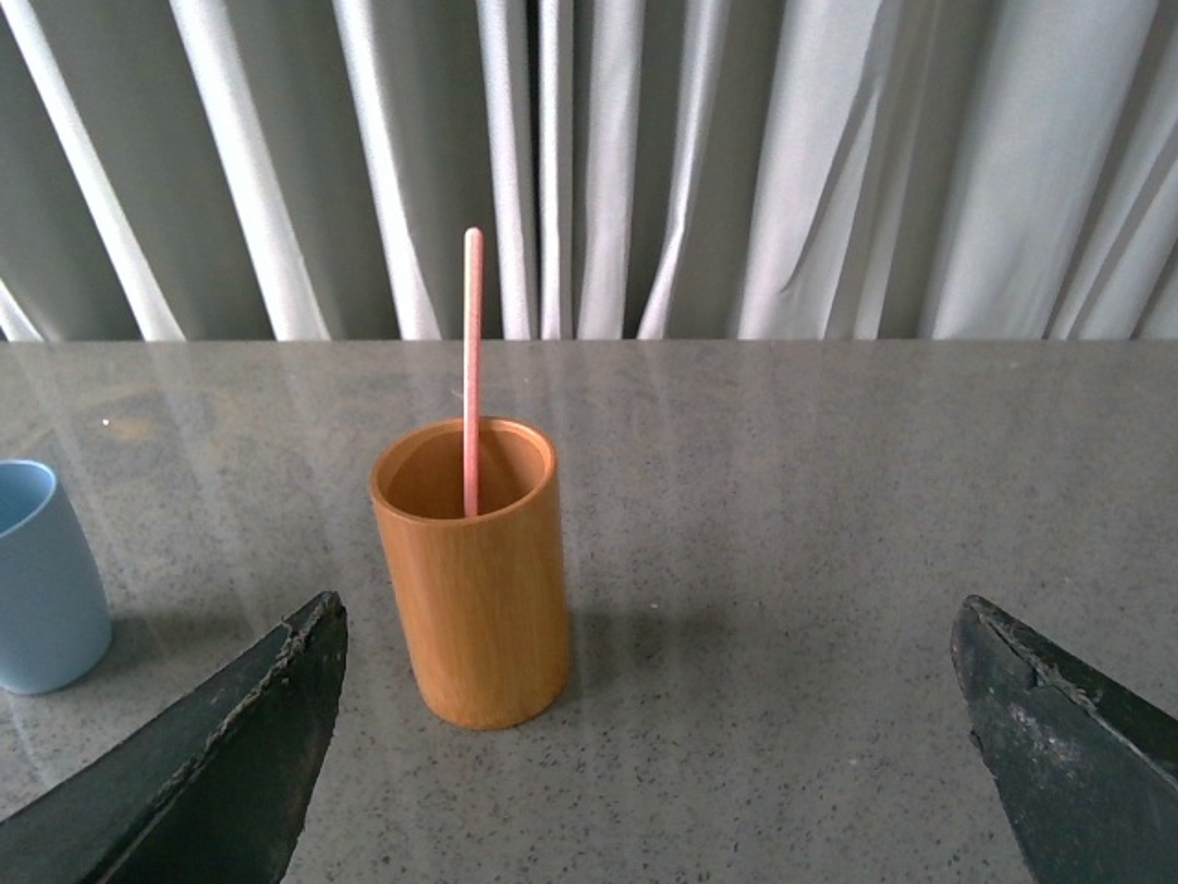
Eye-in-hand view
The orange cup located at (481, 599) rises 5.1 inches from the tabletop.
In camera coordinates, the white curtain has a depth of 26.3 inches.
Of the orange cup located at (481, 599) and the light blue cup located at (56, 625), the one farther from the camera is the light blue cup.
